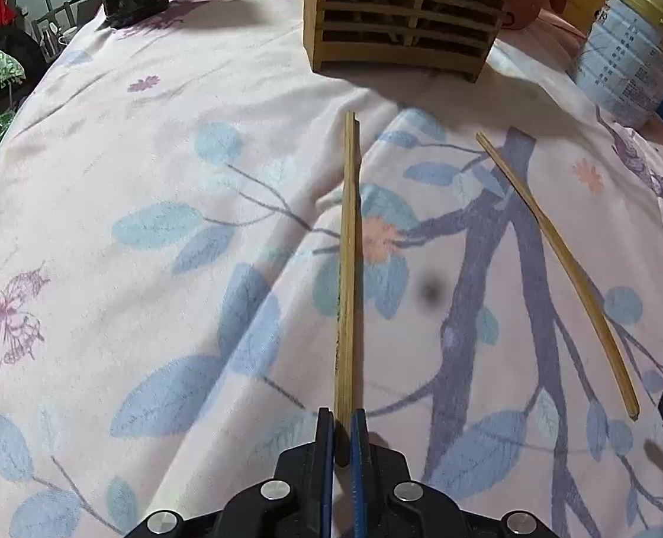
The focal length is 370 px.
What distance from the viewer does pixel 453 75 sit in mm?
268

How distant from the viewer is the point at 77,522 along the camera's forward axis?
90mm

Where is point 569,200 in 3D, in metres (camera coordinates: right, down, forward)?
(0.160, -0.054, 0.208)

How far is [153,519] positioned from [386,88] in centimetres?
27.1

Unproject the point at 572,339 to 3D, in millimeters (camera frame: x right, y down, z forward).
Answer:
(123, 31, 154)

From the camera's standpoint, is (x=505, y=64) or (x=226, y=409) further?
(x=505, y=64)

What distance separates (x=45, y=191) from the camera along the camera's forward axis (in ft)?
0.548

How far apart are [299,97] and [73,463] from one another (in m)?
0.237

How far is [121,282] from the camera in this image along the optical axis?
14.4 cm

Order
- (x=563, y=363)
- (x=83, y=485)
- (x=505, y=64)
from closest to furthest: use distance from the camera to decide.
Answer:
(x=83, y=485), (x=563, y=363), (x=505, y=64)

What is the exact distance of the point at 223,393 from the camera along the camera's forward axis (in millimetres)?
126

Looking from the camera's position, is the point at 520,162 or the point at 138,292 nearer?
the point at 138,292

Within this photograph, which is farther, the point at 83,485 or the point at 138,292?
the point at 138,292

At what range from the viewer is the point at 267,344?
0.450ft

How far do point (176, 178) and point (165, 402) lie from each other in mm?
115

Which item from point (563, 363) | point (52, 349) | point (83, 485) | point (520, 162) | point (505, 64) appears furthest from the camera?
point (505, 64)

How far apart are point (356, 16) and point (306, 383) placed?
0.766 feet

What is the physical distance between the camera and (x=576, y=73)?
12.88 inches

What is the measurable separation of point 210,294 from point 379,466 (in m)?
0.098

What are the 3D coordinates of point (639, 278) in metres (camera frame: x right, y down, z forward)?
(0.210, -0.004, 0.185)

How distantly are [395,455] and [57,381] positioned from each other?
0.457 ft

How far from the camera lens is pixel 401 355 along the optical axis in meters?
0.141

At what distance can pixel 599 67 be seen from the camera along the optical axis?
290mm
